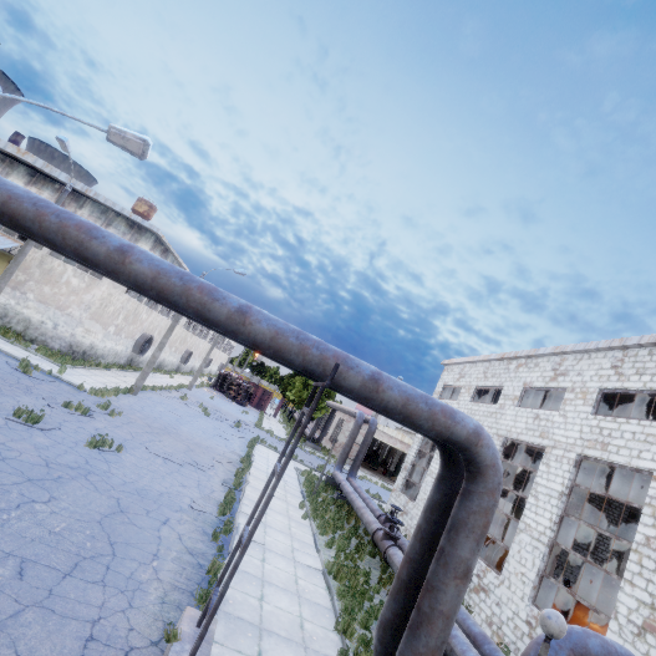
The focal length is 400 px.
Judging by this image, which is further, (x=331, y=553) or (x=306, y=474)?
(x=306, y=474)

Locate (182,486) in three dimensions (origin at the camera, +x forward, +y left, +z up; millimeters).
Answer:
(13871, 4977, -5436)

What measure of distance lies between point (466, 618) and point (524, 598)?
4110 millimetres

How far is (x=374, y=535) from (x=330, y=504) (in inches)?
222

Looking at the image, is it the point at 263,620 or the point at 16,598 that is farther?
the point at 263,620

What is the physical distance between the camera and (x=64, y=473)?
10702 millimetres

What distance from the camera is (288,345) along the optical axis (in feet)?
19.2

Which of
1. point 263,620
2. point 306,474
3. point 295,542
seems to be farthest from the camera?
point 306,474

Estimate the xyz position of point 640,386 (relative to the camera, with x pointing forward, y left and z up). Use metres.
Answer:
(12.64, -10.19, -1.92)

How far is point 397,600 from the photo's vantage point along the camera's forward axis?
6.61m

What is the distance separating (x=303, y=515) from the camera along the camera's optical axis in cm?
1662

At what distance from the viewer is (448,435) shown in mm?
6064

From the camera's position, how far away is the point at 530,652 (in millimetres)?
6038

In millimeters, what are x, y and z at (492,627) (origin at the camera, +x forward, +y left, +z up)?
(13698, -5726, -10436)

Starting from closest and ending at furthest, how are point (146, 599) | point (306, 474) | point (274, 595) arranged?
point (146, 599)
point (274, 595)
point (306, 474)

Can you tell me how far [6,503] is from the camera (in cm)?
828

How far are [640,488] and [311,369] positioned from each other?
116ft

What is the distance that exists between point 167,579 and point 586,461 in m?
14.1

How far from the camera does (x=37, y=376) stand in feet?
61.5

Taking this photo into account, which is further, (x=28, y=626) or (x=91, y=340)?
(x=91, y=340)

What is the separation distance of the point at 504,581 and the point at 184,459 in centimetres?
1311

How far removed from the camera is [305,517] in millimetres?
16650

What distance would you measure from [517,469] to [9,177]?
39.8m
